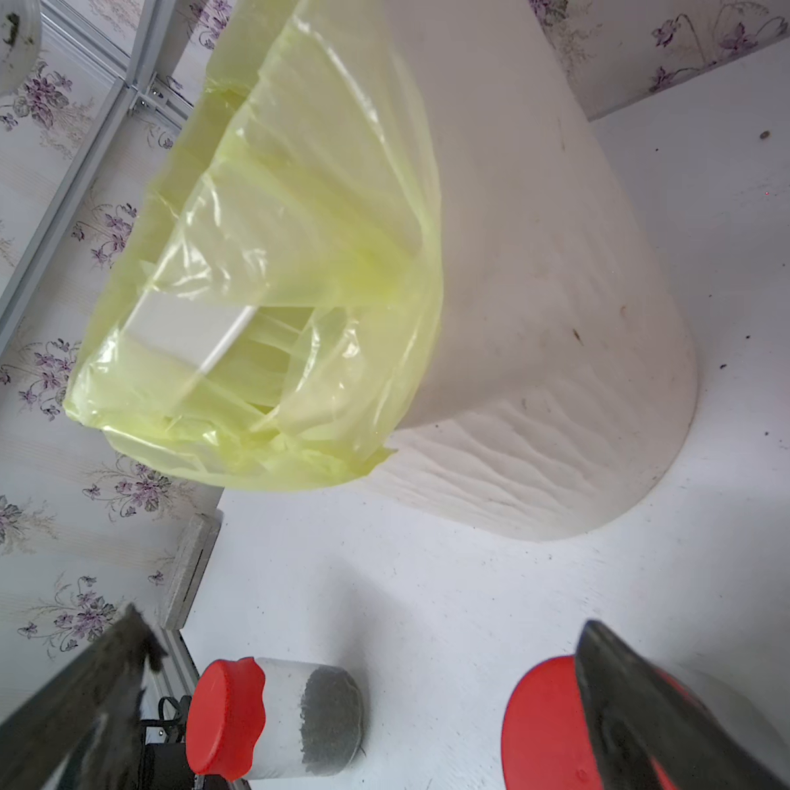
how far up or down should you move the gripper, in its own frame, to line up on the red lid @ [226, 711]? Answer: 23.5cm down
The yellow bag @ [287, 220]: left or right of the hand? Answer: left
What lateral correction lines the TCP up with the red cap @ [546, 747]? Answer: 6.6cm to the right
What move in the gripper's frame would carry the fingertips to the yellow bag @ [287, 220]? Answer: 1.8cm to the left; 7.5cm up; 5.1cm forward
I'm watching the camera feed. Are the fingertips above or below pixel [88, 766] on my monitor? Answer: above
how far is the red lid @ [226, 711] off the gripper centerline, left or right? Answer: 9.2cm to the left
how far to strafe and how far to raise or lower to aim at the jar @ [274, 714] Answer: 6.1cm to the left; 25.2cm down
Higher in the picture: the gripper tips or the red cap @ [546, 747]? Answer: the gripper tips
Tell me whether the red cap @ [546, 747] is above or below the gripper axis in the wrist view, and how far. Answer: 8.5cm down
